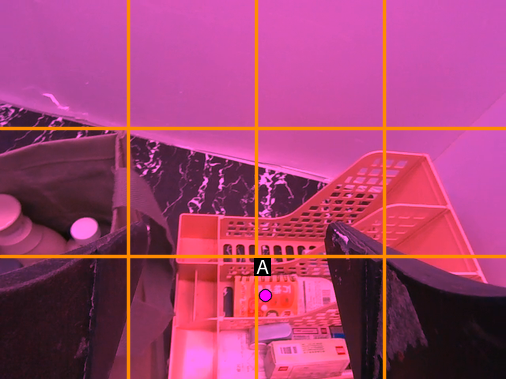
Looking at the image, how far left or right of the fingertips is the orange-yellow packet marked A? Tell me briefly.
Around 0.029 m to the right.
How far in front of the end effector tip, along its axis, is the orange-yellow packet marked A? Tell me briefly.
0.107 m forward.
